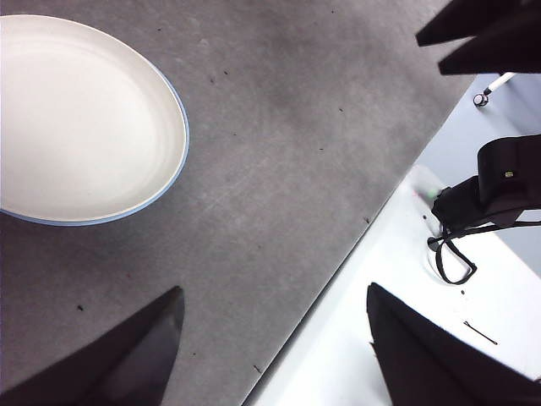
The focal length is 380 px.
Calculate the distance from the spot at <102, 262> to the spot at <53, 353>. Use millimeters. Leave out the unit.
75
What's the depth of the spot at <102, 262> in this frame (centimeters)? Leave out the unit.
32.5
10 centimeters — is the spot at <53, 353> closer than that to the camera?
No.
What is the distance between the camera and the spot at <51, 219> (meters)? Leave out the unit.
0.273
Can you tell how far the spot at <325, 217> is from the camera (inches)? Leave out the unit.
17.6
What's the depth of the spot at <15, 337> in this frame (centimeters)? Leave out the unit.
27.9
